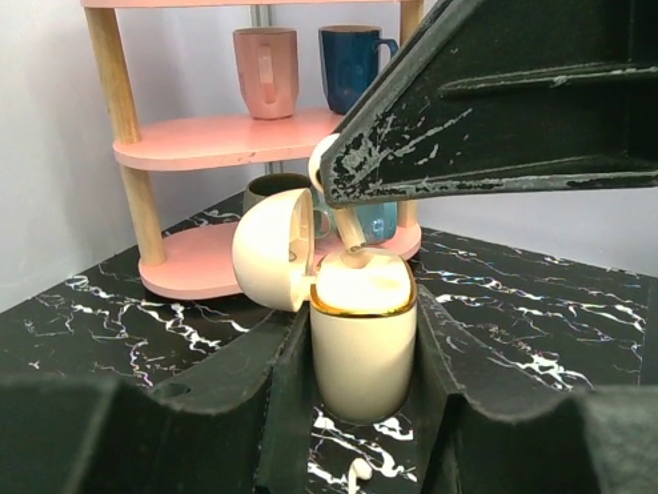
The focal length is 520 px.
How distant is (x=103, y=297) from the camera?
0.691m

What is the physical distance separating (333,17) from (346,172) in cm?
78.7

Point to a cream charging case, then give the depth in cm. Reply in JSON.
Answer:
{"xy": [364, 346], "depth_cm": 10.0}

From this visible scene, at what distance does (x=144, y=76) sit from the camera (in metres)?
0.762

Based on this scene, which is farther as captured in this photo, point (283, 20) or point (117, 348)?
point (283, 20)

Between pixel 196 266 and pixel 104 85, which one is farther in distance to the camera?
pixel 196 266

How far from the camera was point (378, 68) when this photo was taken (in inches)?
27.12

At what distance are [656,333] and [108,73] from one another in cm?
68.7

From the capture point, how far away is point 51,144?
2.209 feet

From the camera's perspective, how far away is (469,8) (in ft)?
0.349

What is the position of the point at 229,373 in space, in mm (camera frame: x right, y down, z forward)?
(-16, 20, 84)

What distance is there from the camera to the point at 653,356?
21.28 inches

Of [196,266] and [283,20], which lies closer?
[196,266]

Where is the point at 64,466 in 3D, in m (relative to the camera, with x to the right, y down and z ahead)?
(-0.016, 0.013, 0.033)

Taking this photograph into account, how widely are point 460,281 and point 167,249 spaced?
406mm

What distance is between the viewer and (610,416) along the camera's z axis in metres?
0.032

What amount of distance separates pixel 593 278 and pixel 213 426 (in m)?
0.737

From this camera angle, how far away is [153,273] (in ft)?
2.242
